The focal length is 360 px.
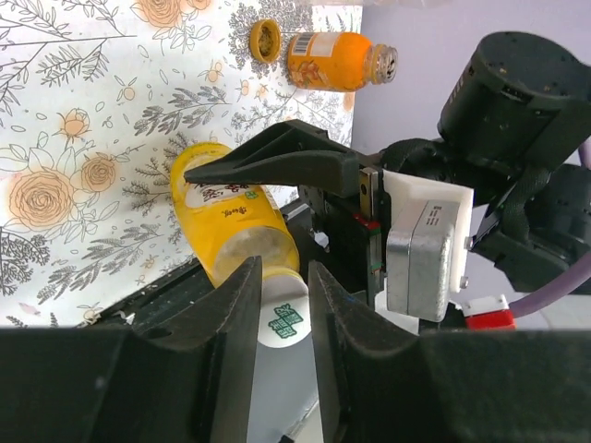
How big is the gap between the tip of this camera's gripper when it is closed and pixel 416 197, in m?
0.070

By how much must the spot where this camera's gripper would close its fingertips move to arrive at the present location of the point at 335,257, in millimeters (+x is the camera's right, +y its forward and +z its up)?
(33, 91, -3)

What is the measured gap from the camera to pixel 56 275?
0.262m

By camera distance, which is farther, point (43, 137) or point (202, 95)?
point (202, 95)

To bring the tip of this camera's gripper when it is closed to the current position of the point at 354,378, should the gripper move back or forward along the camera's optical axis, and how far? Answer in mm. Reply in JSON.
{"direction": "back", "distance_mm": 96}

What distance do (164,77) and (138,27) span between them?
40 millimetres

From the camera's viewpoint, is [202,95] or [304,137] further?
[202,95]

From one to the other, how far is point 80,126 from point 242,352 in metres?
0.227

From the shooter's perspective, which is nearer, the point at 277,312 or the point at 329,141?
the point at 277,312

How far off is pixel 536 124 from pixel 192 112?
26.2 cm

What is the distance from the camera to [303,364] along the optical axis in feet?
2.396

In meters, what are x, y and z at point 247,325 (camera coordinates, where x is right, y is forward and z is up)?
(-0.012, 0.104, -0.029)

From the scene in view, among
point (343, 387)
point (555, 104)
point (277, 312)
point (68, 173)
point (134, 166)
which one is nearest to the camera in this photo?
point (343, 387)

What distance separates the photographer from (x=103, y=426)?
3.2 centimetres

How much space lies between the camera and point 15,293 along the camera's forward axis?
242 millimetres

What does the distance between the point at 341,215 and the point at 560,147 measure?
0.402 feet

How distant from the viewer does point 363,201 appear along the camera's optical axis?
199 mm

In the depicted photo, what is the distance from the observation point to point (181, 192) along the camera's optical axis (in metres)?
0.245

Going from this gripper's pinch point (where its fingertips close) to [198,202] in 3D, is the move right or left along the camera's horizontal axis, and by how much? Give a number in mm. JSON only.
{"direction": "left", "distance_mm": 52}

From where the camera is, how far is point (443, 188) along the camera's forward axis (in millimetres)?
160

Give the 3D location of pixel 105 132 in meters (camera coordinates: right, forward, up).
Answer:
(-0.134, 0.264, 0.068)

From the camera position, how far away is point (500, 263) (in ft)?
0.773

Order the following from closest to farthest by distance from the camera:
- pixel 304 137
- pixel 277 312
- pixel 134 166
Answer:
pixel 277 312 < pixel 304 137 < pixel 134 166

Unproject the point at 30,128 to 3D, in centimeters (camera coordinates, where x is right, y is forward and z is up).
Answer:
(-16.1, 22.3, 6.0)

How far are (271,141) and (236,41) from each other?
17.0 centimetres

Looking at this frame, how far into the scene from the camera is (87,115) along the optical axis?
0.819 feet

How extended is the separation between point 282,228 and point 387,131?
50.6 centimetres
